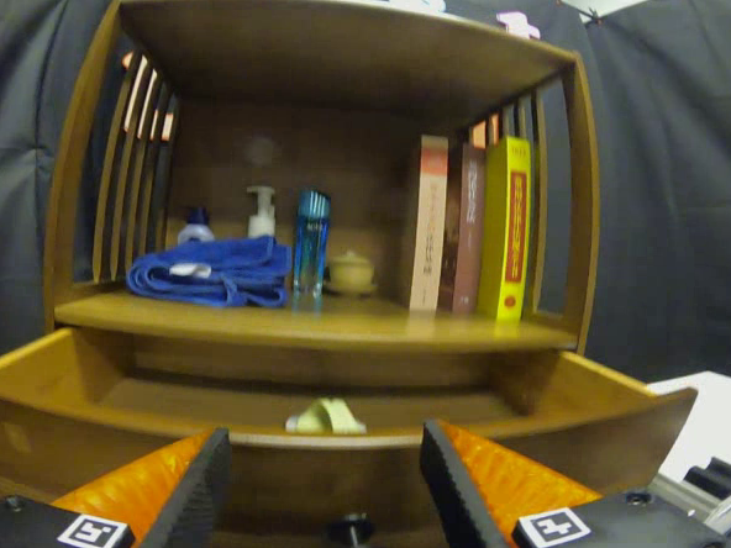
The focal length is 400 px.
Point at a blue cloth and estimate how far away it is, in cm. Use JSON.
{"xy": [247, 261], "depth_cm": 49.5}
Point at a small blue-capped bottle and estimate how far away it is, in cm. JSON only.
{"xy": [314, 203], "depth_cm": 65.8}
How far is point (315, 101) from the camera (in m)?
0.679
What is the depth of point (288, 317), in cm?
42.9
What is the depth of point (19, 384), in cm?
23.5
